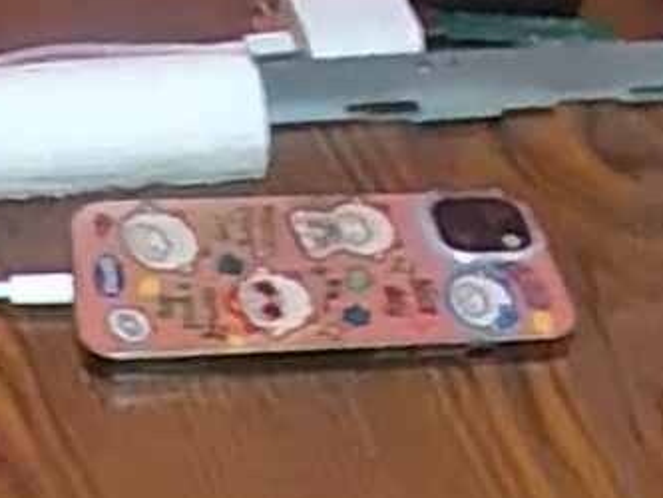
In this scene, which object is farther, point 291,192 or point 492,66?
point 492,66

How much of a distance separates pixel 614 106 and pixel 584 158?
26 mm

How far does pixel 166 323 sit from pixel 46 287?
0.123ft

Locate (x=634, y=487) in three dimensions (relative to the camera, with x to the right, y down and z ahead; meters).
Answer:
(0.079, 0.062, 0.370)

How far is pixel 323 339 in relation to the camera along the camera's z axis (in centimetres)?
39.0

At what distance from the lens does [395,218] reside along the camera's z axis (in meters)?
0.42

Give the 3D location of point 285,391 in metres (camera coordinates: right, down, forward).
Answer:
(-0.013, 0.039, 0.384)

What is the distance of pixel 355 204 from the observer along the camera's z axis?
1.399ft

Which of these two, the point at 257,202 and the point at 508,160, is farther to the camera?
the point at 508,160

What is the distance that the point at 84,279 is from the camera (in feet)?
1.31

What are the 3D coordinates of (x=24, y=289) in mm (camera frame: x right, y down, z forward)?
(-88, 12, 403)

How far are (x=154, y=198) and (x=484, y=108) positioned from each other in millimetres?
129

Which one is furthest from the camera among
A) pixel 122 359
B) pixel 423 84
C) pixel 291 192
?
pixel 423 84

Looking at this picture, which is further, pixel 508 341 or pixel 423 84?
pixel 423 84

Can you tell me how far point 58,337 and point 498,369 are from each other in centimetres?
12.4

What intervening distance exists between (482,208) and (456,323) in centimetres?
4.4

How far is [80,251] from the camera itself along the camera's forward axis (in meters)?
0.41

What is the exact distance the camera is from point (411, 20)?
485 mm

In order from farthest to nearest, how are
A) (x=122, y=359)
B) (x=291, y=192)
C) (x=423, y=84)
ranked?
(x=423, y=84) > (x=291, y=192) > (x=122, y=359)

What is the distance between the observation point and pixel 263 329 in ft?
1.28

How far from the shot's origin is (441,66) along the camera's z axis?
47.7 cm

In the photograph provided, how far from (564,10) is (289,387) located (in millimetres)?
217

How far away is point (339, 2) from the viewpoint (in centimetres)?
48.4
